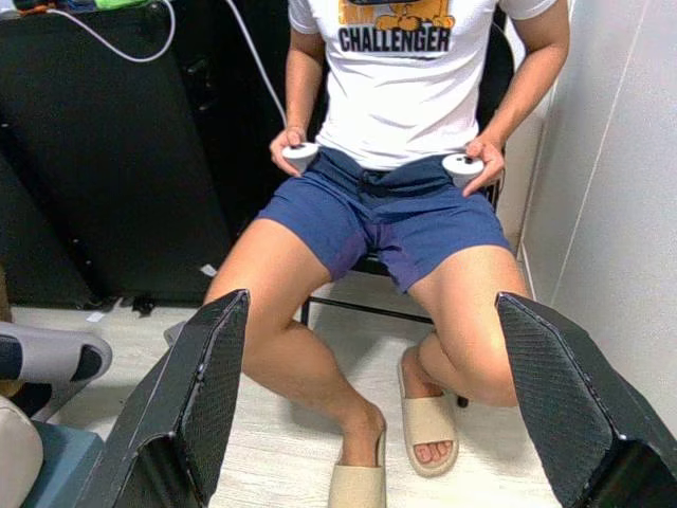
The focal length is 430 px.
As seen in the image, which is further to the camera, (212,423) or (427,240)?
(427,240)

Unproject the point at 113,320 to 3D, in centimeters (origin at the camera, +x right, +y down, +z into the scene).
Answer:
(-67.6, 22.1, 129.1)

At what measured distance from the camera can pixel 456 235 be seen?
0.663 m

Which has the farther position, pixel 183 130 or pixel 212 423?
pixel 183 130

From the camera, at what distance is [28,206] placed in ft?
3.516

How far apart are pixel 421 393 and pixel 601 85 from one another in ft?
2.151

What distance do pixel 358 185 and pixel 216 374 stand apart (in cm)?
69.6

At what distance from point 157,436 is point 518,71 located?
89.1 cm

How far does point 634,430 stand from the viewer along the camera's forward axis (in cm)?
6.9

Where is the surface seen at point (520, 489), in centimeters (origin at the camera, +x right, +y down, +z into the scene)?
(34.6, 46.6, 82.6)

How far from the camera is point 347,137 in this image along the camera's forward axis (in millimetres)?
789

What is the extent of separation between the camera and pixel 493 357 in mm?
534

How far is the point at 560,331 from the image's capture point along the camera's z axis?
0.293ft

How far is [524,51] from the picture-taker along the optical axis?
817 mm

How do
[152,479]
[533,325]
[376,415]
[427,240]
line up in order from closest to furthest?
[152,479], [533,325], [427,240], [376,415]

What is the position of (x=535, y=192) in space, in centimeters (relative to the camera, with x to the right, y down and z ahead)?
(51.2, -14.1, 113.2)

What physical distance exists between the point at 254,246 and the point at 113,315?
2.821ft

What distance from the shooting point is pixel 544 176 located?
3.468ft

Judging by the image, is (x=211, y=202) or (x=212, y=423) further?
(x=211, y=202)

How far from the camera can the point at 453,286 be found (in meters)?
0.618

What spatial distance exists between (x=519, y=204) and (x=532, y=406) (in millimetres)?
1276

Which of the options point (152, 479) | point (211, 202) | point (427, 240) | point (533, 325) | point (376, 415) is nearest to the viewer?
point (152, 479)
